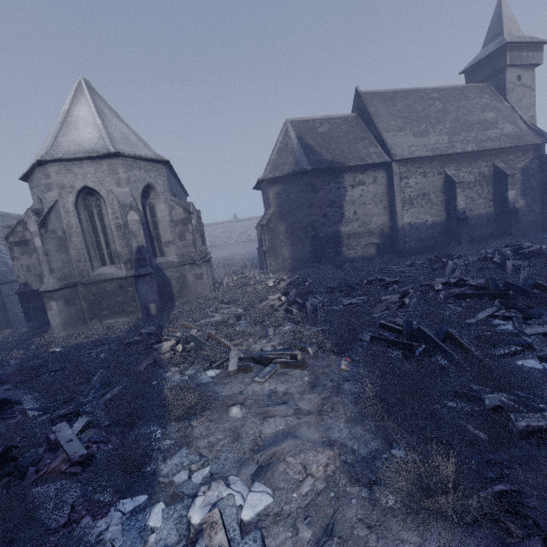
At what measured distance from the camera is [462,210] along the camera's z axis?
19720 mm

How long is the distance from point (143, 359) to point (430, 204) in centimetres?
2104

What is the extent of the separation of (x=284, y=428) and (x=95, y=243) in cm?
1232

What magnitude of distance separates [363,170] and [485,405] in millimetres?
18748

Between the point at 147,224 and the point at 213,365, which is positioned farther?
the point at 147,224

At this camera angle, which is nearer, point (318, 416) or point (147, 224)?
point (318, 416)

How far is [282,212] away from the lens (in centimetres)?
2051

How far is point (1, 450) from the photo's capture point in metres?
4.22

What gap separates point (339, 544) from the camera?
2.61 m

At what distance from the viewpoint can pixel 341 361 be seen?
631cm

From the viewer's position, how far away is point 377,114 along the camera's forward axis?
2131 centimetres

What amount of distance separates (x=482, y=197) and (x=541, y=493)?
2418cm

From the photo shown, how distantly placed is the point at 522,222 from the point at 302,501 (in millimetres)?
27957

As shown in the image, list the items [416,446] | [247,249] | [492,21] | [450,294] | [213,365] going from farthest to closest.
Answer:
[247,249] > [492,21] > [450,294] > [213,365] > [416,446]

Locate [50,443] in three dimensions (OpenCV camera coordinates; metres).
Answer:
(-3.67, 2.79, 4.58)

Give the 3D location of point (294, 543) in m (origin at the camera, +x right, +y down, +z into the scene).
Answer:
(0.21, 2.67, 2.75)

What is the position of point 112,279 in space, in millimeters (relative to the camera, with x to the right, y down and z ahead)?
(-7220, 274, 12505)

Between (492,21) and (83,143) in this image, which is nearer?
(83,143)

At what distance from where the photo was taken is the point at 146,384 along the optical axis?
608cm

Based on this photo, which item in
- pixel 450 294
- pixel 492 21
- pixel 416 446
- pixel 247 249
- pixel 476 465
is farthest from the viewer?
pixel 247 249

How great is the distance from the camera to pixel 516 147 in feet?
69.9

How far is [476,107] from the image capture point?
22.8 m

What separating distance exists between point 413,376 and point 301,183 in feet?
55.2
